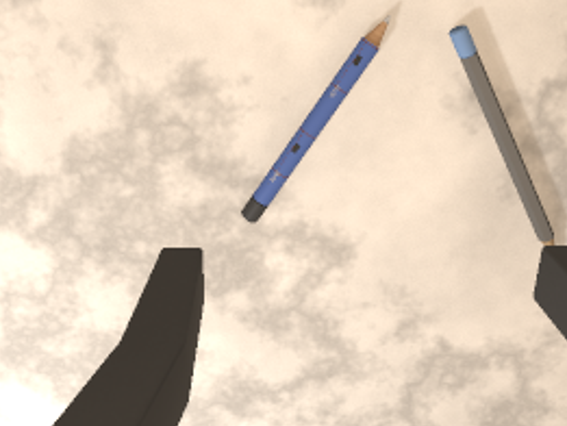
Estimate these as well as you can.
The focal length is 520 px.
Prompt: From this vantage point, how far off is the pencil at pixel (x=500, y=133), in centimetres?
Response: 25.5

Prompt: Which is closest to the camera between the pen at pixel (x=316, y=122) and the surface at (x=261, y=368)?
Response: pen at pixel (x=316, y=122)

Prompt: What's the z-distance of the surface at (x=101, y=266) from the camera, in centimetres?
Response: 28.8

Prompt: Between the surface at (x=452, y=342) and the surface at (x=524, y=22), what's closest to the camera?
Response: surface at (x=524, y=22)

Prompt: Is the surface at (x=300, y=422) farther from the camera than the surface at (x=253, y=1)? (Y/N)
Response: Y.

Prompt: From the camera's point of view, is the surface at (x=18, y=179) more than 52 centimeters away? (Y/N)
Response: N.

